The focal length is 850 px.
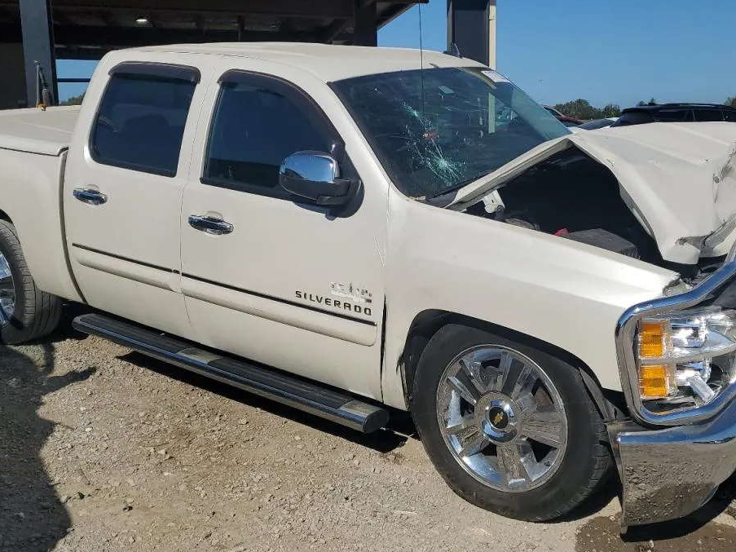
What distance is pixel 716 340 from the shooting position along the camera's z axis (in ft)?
9.94

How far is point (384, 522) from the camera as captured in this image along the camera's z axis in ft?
11.5

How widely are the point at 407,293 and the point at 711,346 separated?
1.18 metres

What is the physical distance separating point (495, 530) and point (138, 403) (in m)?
2.25

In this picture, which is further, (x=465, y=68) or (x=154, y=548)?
(x=465, y=68)

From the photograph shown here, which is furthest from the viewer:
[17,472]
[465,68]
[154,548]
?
[465,68]

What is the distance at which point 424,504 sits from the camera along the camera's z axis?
362 centimetres

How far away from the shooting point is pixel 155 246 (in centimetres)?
440

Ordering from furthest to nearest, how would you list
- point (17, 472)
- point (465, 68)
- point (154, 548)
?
point (465, 68), point (17, 472), point (154, 548)

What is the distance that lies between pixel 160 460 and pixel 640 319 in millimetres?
2374

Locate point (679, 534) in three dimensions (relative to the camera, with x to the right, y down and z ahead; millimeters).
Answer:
(1233, 1022, 3353)

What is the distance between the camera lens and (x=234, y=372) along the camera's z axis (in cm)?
416

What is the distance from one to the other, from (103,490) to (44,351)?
6.91 feet

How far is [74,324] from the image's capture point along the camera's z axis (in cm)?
499

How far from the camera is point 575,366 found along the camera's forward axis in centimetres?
312

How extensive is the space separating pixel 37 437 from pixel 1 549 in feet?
3.51

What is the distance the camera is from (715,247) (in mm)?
3515

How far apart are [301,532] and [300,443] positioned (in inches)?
32.0

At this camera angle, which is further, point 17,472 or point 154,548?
point 17,472

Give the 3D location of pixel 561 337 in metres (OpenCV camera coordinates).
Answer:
(0.70, 0.22, 3.05)

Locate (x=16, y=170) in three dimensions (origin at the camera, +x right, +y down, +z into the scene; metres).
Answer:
(-2.12, -0.64, 5.18)

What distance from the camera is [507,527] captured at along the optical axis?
3.42m

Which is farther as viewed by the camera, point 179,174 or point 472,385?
point 179,174
